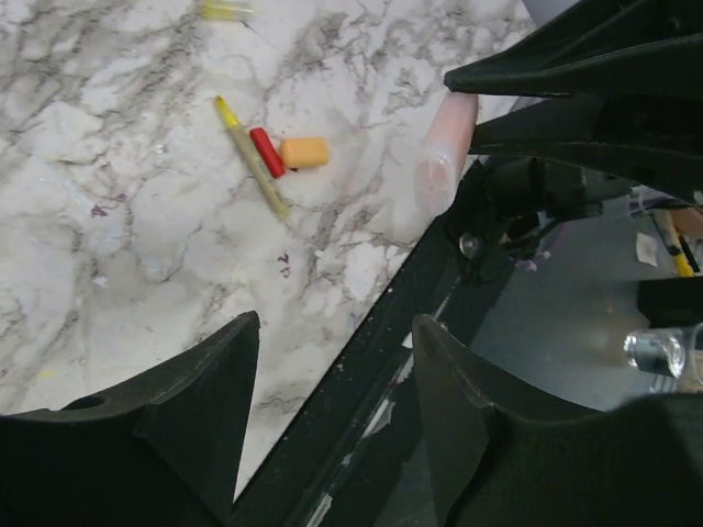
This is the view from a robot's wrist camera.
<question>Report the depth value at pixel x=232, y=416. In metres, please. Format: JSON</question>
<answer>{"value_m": 0.113}</answer>
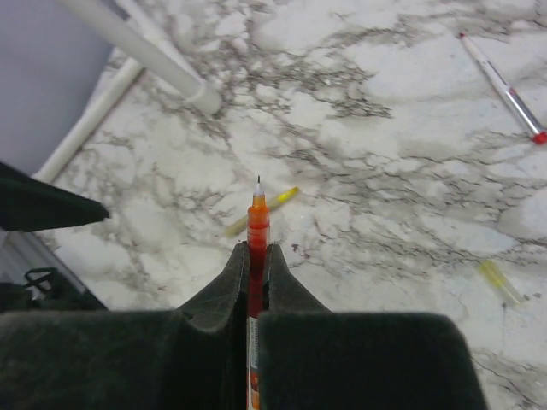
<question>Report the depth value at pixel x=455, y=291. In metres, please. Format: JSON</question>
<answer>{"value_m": 0.287}</answer>
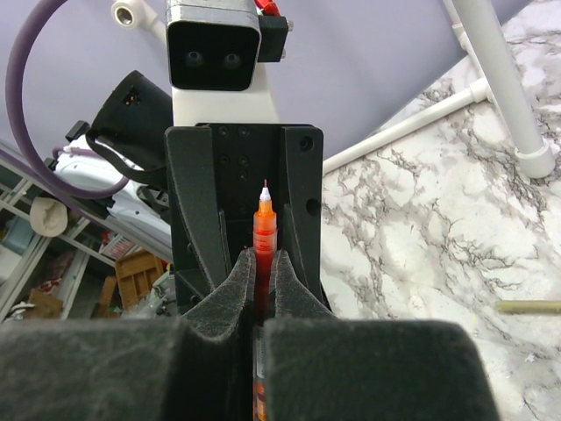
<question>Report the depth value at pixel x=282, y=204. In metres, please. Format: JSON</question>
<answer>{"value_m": 0.176}</answer>
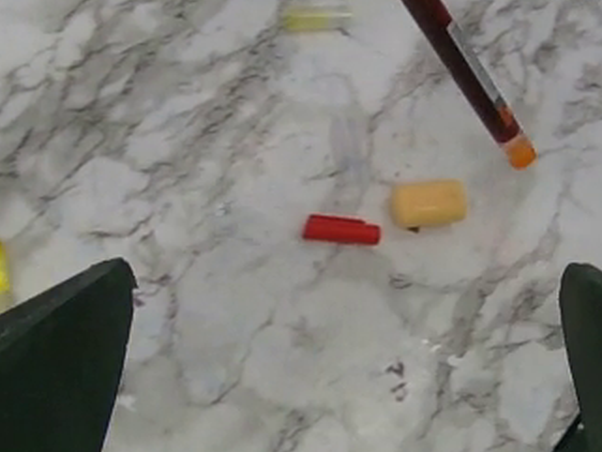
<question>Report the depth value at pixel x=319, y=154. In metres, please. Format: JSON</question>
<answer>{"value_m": 0.402}</answer>
